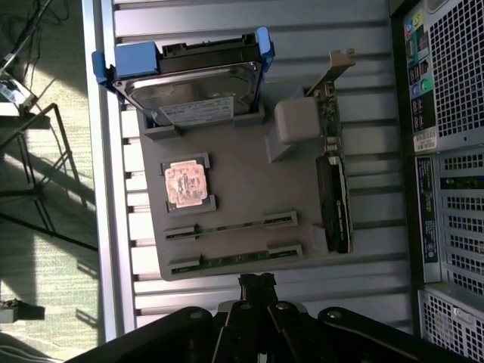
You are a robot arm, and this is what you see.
Prompt: Find the distance between the ram stick at (231, 225) and the camera.
a) 33.5 cm b) 16.7 cm
Response: a)

Prompt: Estimate the processor chip at (185, 184)'s real width, not how big it looks in the image.
a) 8.4 cm b) 1.2 cm c) 2.3 cm d) 4.4 cm
Response: d)

Prompt: Tell which is farther away: the processor chip at (185, 184) or the expansion card at (333, 182).
a) the expansion card b) the processor chip
Response: b)

Prompt: What's the depth to the tray at (249, 190)?
a) 33.8 cm b) 17.4 cm
Response: a)

